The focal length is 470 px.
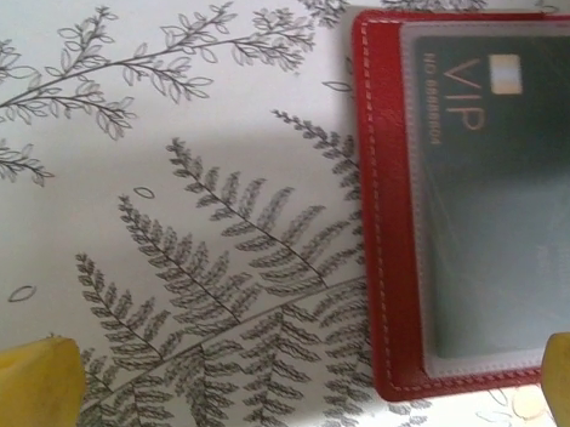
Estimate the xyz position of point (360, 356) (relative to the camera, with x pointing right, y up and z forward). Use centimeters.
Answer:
(2.1, -3.9, 13.0)

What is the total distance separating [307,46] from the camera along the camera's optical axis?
0.424 feet

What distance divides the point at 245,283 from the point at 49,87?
7.2 centimetres

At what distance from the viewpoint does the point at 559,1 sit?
136 millimetres

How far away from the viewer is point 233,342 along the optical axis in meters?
0.127

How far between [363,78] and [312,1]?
0.093 feet

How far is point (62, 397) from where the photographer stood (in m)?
0.091

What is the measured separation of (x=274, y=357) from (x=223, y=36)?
8.7cm

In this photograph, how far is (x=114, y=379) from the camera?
12.5cm

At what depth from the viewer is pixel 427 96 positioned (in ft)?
0.403

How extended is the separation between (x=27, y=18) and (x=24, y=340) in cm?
8.3

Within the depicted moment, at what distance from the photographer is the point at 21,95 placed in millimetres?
123

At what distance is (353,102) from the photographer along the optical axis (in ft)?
0.427

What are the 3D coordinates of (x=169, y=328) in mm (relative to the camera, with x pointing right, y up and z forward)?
(-30, -30, 126)

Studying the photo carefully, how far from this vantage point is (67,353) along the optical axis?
9.2 centimetres

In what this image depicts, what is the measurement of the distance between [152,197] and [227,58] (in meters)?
0.042

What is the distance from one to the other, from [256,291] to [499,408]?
0.076 m

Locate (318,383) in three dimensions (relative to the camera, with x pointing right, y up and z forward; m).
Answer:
(0.009, -0.045, 0.129)
